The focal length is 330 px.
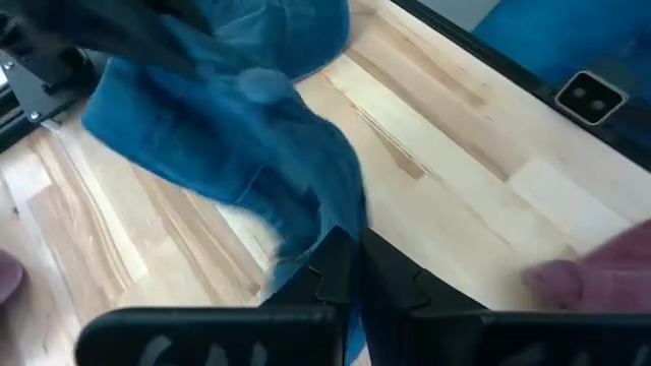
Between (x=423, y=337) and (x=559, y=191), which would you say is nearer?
(x=423, y=337)

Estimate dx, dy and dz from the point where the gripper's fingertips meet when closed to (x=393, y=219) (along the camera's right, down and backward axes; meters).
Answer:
(0.051, 0.012, -0.198)

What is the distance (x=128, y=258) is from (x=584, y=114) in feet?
1.504

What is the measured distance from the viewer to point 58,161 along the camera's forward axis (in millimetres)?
387

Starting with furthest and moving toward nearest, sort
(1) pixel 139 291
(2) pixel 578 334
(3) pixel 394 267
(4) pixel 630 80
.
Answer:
(1) pixel 139 291 → (4) pixel 630 80 → (3) pixel 394 267 → (2) pixel 578 334

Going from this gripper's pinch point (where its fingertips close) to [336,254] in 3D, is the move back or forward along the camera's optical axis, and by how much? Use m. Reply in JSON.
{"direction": "back", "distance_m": 0.028}

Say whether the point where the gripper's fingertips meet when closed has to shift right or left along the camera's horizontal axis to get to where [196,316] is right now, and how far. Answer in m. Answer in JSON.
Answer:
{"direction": "left", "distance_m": 0.024}

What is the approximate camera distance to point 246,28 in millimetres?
351

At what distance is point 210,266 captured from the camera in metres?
0.315

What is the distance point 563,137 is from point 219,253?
349mm

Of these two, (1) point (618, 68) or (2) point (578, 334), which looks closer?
(2) point (578, 334)

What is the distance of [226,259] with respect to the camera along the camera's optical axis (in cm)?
31.5

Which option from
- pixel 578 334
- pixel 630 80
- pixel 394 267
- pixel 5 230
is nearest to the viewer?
pixel 578 334

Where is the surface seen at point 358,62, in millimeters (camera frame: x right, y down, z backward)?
(35, -142, -380)

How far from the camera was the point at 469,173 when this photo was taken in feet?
1.027

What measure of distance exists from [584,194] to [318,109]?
0.873 feet

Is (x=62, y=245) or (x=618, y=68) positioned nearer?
(x=618, y=68)

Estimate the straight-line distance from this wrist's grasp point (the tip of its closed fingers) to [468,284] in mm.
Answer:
211

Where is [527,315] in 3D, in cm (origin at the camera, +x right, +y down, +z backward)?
(2.2, 1.4, -3.6)

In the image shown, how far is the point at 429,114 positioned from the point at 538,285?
0.185 meters

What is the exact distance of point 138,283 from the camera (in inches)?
12.52

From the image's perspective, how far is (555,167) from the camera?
303 mm

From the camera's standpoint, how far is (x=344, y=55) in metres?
0.386

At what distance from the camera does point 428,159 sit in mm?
324

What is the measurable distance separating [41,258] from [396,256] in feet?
1.365

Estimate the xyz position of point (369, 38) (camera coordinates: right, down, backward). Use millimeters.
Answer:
(50, -176, -390)

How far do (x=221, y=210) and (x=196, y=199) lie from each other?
0.104 ft
